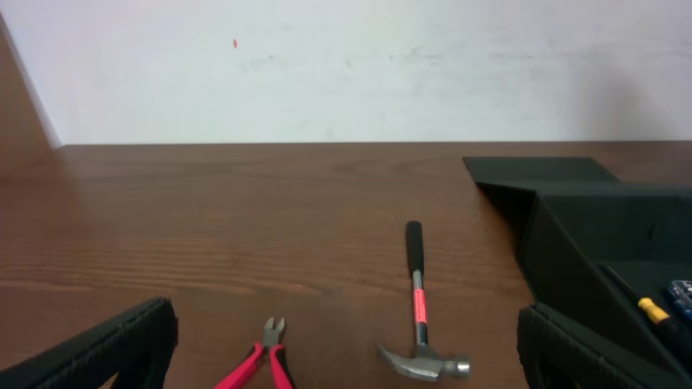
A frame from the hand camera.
1. If a zoomed-in crop is centered on the pliers at (273, 331) and I want it on the screwdriver at (674, 334) instead, which way do I slide the crop, right or left?
Right.
2. Want the screwdriver at (674, 334) farther from the image centre? Push it from which side, right or left?
Left.
